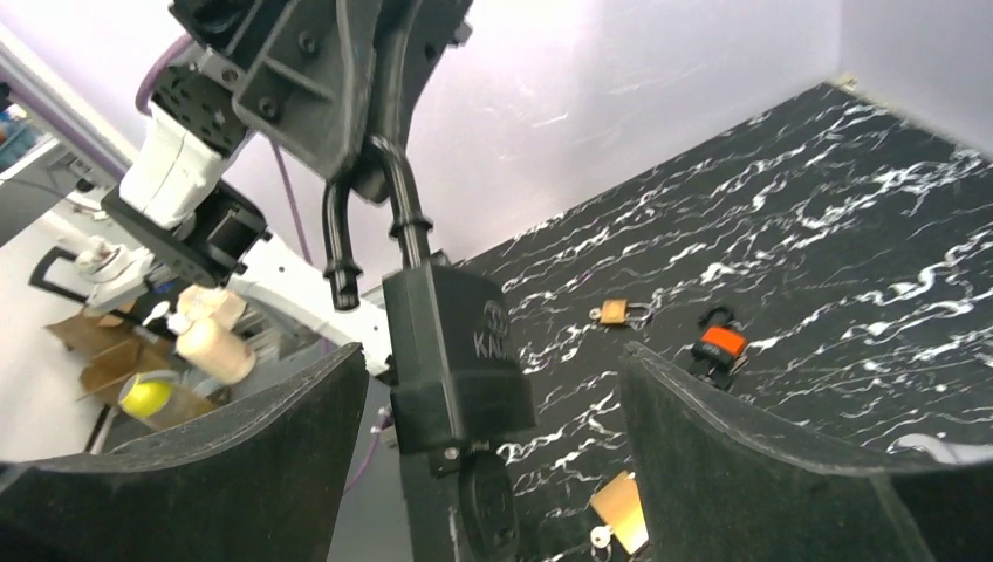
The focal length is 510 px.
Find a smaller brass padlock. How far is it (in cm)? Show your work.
Pixel: (618, 313)
Opposite edges: (590, 312), (650, 312)
Size in pixels = 650 - 590 = 60 px
True size ≈ 7.9 cm
Depth = focal length · true size / size in pixels = 510 · 7.9 / 60 = 67.2 cm
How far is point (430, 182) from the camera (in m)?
0.830
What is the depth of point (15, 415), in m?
1.986
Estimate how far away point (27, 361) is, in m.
2.116
